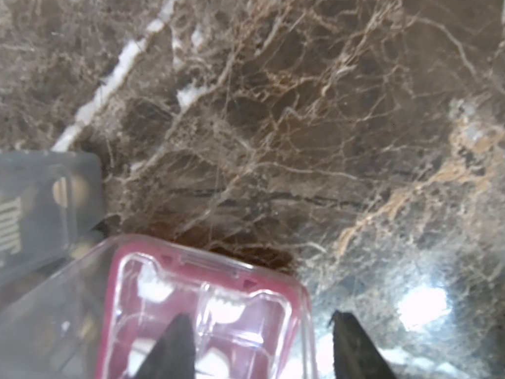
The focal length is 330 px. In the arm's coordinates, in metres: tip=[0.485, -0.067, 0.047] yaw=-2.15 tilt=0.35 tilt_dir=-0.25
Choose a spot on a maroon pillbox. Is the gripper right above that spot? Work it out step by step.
Maroon pillbox: pixel (227, 286)
Where the gripper would land: (271, 299)
Gap right in the picture ~ -0.014 m
Gap up in the picture ~ 0.004 m
Picture right, in the arm's axes = (cos(yaw), sin(yaw)) = (cos(-2.15), sin(-2.15)) = (-0.547, -0.837)
Picture up, in the arm's axes = (-sin(yaw), cos(yaw)) = (0.837, -0.547)
Move = gap right * picture right + gap up * picture up = -0.014 * (-0.547, -0.837) + 0.004 * (0.837, -0.547) = (0.011, 0.010) m
Goal = tip + move = (0.485, -0.067) + (0.011, 0.010) = (0.496, -0.057) m
Length of the move = sqrt(0.011**2 + 0.010**2) = 0.015 m
Lined up (within 0.02 m)? 0.015 < 0.02, so yes
